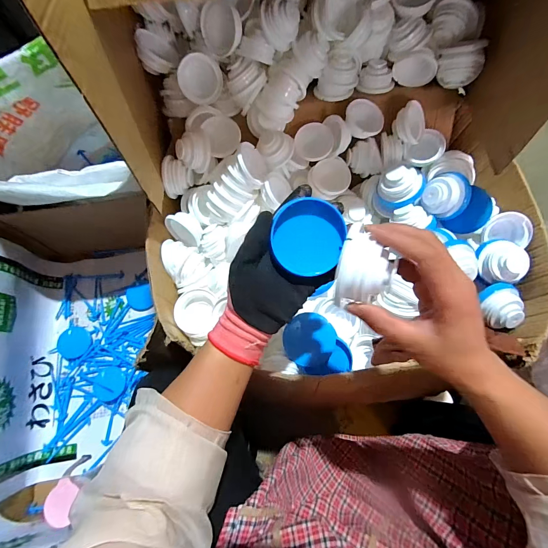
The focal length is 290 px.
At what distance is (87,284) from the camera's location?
0.829 m

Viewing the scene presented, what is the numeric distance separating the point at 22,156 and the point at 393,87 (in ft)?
2.888

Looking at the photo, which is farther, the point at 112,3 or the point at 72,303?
the point at 72,303

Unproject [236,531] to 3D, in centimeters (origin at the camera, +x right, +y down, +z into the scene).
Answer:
(-4.3, 29.4, 33.6)

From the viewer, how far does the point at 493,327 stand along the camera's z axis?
477 mm

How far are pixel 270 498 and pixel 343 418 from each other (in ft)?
1.282

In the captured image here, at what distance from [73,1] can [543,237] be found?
700 millimetres

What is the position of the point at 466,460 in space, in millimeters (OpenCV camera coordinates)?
(250, 243, 383)

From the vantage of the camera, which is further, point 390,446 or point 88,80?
point 390,446

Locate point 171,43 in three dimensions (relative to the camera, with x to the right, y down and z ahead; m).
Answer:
(-0.188, -0.426, 0.542)

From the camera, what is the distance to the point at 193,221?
21.05 inches

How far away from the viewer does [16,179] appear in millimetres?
618

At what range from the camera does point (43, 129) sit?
0.735 meters

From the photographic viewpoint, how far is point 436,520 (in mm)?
363

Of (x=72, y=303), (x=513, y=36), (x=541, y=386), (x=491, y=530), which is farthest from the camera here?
(x=72, y=303)

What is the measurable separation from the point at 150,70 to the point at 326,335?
0.547 m

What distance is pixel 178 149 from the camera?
19.69 inches

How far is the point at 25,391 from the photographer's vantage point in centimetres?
68.4

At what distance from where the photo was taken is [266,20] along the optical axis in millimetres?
467

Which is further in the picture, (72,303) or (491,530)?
(72,303)

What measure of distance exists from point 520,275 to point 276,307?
1.405 feet

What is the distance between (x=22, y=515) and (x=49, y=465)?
10.1 centimetres

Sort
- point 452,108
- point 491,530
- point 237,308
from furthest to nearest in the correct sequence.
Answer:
point 452,108, point 491,530, point 237,308
